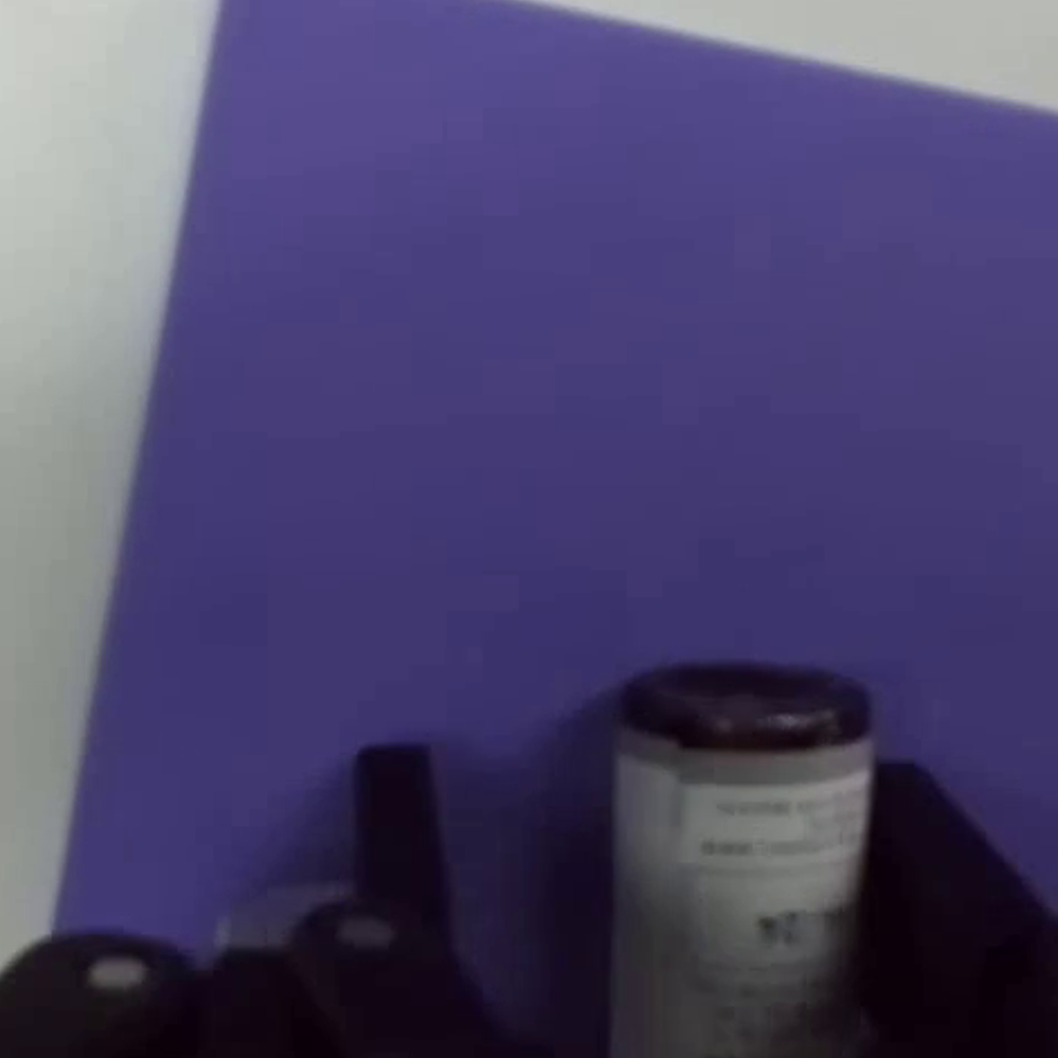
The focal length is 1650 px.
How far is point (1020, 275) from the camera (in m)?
0.163
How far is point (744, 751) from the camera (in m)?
0.152
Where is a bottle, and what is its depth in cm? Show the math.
Location: (742, 935)
Edge pixels: (612, 941), (856, 945)
Size in pixels = √((856 − 612)² + (945 − 941)²) = 244 px
Physical size ≈ 2.3 cm
Distance = focal length × physical size / size in pixels = 1650 × 2.3 / 244 = 15.6 cm
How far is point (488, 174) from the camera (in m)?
0.160
